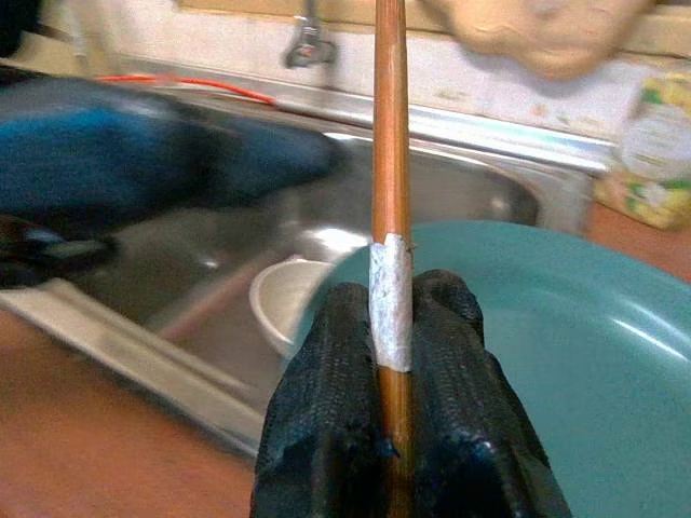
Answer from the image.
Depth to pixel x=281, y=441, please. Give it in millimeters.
60 mm
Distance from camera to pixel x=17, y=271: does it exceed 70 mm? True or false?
true
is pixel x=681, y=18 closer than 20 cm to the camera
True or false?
false
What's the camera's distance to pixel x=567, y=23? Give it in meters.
0.434 m
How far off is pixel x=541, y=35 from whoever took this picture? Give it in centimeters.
44.9 cm
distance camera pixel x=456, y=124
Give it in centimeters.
53.5 cm
